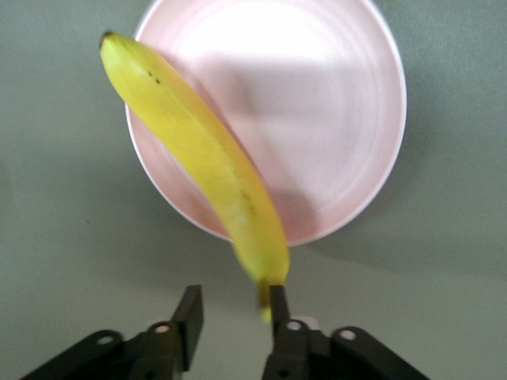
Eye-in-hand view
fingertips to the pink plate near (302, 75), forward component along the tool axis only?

The pink plate near (302, 75) is 5.6 centimetres ahead.

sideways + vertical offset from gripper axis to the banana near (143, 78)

Go 5.0 centimetres left and 12.0 centimetres up.

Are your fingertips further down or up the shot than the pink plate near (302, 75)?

In the shot, the fingertips appear further down.

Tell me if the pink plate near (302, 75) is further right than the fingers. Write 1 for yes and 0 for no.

1

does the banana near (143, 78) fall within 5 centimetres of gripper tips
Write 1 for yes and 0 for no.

0

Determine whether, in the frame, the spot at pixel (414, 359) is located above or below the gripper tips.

In the frame, the spot at pixel (414, 359) is below the gripper tips.

